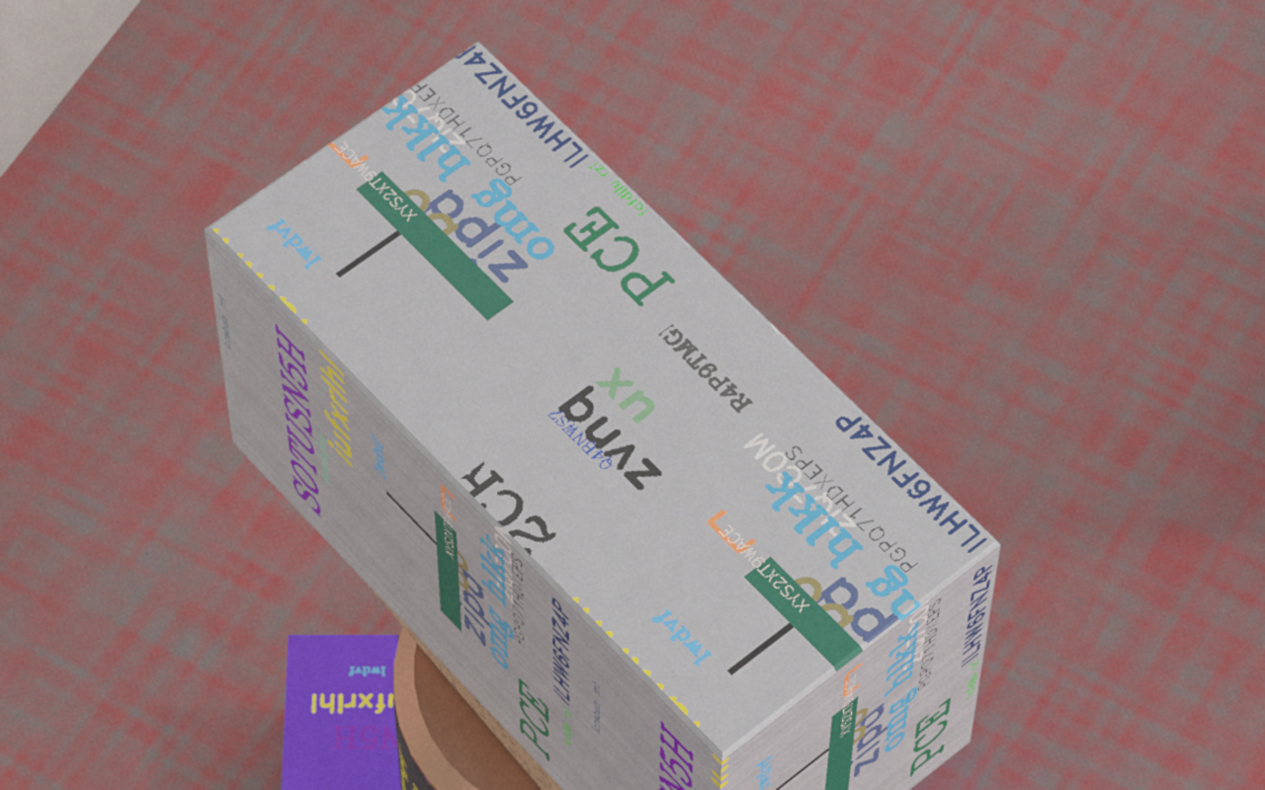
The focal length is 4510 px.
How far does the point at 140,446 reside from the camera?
1124 mm

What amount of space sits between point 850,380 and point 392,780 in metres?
0.173

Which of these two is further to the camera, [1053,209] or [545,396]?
[1053,209]

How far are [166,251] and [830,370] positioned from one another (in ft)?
0.567

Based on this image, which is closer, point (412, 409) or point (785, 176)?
point (412, 409)

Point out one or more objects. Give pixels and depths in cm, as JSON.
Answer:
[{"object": "box", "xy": [591, 461], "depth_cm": 75.6}]

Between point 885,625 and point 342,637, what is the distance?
0.338m

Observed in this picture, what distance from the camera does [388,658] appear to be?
1057 millimetres

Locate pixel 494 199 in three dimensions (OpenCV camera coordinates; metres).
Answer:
(-0.024, -0.034, 0.784)

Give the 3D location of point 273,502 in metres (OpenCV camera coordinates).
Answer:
(-0.089, 0.027, 1.116)

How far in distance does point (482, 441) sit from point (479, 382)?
0.012m

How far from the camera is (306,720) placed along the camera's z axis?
1.048m

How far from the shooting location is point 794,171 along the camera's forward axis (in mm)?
1169

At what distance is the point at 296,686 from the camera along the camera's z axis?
3.454 feet

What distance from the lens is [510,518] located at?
29.55 inches

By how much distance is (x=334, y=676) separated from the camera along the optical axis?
3.458ft

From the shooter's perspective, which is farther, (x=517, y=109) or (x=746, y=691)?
(x=517, y=109)

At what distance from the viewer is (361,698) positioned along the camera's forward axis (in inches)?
41.38
